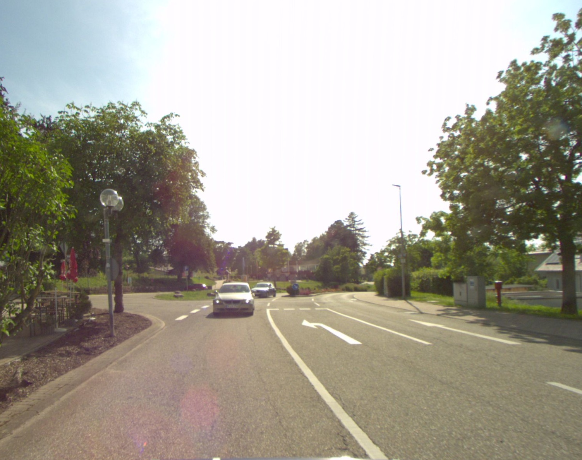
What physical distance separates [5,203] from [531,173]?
16.2 m

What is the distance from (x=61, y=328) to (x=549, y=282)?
2313 inches

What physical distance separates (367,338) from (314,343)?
5.25 feet

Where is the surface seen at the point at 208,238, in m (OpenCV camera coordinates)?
(-17.23, 1.65, 70.78)

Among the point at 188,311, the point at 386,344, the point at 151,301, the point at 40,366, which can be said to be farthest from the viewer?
the point at 151,301

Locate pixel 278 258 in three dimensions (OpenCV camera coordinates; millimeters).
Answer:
(-2404, 4466, 55472)

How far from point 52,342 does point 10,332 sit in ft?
14.0

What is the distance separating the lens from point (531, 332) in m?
11.0

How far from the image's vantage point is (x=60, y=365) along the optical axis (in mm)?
5433

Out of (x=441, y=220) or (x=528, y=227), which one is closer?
(x=528, y=227)

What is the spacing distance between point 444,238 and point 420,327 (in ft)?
37.2

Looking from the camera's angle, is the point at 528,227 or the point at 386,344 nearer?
the point at 386,344

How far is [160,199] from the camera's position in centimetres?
1198

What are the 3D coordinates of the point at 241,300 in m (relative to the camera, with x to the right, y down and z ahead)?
(-2.32, 3.14, 15.39)

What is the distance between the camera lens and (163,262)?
201 ft

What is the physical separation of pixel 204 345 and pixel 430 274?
3091 centimetres

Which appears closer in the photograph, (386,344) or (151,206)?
(386,344)

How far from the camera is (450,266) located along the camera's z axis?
68.6 feet

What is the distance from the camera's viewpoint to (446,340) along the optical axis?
955 centimetres

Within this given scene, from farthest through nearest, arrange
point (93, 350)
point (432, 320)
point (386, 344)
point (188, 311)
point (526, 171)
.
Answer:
point (188, 311), point (526, 171), point (432, 320), point (386, 344), point (93, 350)

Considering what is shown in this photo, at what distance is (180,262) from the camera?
2622 inches

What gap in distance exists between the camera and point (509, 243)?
15046 millimetres

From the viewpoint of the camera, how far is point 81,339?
7.64 meters
